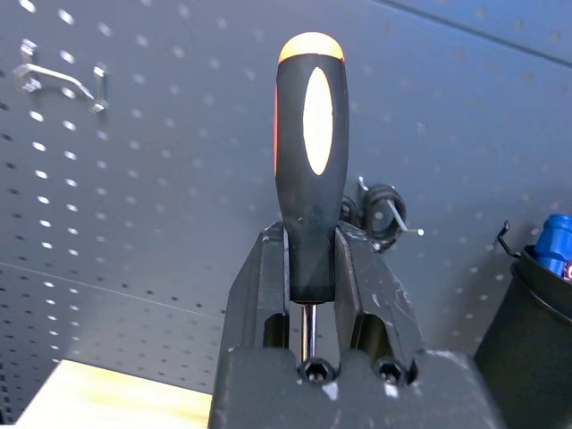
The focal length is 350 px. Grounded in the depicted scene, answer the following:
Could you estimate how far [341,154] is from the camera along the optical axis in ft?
0.367

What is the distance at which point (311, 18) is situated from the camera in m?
0.215

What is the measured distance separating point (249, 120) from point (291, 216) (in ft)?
0.505

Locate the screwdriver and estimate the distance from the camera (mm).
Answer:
(308, 171), 110 mm

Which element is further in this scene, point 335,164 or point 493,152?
point 493,152

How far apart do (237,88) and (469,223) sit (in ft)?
0.667

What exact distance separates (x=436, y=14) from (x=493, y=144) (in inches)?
3.78

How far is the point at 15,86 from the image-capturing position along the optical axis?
0.811 feet

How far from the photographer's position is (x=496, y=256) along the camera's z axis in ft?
0.944

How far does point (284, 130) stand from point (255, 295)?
0.054m

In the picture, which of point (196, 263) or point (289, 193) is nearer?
point (289, 193)

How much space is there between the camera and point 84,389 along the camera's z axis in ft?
1.227

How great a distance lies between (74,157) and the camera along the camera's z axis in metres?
0.271

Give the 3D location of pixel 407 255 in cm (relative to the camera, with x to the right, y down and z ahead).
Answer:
(10.2, 3.3, 29.3)

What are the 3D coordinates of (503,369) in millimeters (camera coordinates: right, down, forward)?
(147, 104, 235)

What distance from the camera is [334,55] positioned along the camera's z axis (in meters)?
0.113

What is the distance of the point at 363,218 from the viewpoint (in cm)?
25.2

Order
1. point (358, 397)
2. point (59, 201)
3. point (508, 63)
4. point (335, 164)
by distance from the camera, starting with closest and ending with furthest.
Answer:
point (358, 397)
point (335, 164)
point (508, 63)
point (59, 201)
